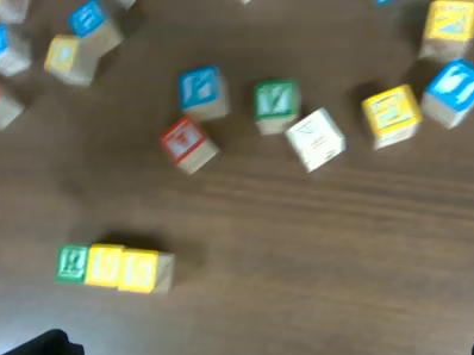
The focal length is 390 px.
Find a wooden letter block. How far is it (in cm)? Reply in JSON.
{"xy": [460, 85], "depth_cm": 27.6}
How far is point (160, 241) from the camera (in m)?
0.342
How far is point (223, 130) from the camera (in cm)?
34.7
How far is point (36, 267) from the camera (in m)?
0.366
